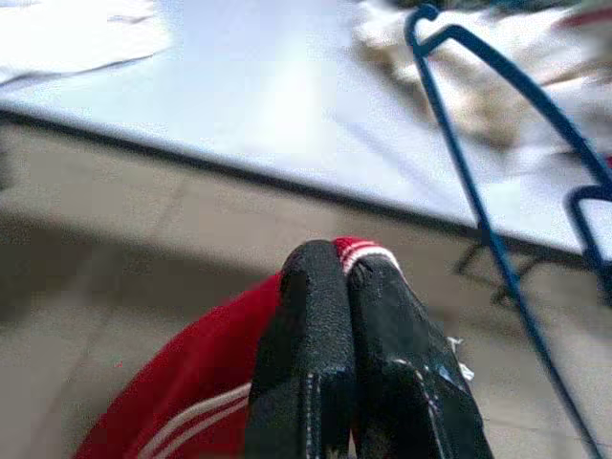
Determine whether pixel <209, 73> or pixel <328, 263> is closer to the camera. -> The closer one is pixel <328, 263>.
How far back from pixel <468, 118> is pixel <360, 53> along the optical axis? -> 5.4 cm, approximately.
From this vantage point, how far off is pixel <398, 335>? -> It's about 6.2 cm away.
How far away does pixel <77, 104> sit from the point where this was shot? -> The depth is 22.6 cm.
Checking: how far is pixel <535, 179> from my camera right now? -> Depth: 29.7 cm.
